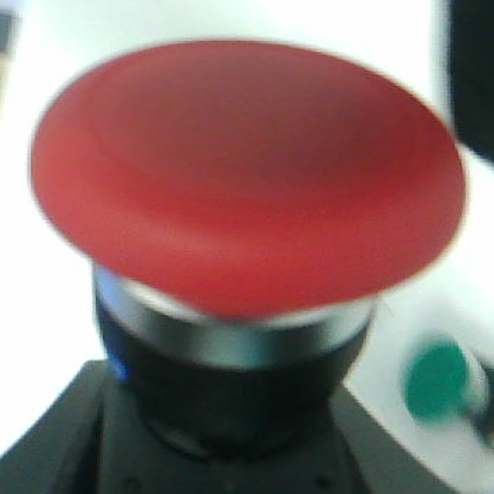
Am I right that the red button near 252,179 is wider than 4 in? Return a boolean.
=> False
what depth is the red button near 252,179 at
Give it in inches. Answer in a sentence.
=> The camera's distance to the red button near 252,179 comes out to 2.8 in.
